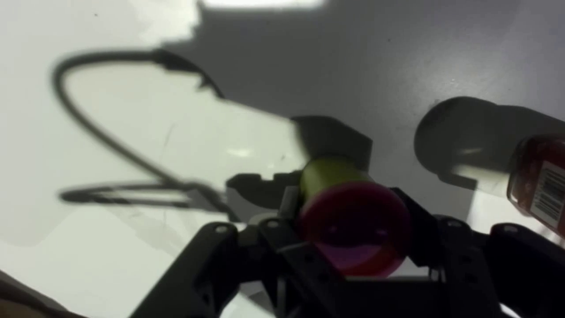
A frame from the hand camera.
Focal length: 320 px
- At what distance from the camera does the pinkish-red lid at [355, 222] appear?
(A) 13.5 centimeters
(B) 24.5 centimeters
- (A) 13.5 centimeters
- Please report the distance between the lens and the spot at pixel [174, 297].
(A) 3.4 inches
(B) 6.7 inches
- (A) 3.4 inches
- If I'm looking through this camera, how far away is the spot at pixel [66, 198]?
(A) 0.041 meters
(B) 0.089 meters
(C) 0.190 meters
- (C) 0.190 meters
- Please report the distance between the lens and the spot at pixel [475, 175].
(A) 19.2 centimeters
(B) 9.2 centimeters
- (A) 19.2 centimeters
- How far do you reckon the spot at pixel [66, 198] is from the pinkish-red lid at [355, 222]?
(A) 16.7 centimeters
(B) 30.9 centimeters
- (A) 16.7 centimeters
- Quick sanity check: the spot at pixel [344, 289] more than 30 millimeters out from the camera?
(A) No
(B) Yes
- (B) Yes
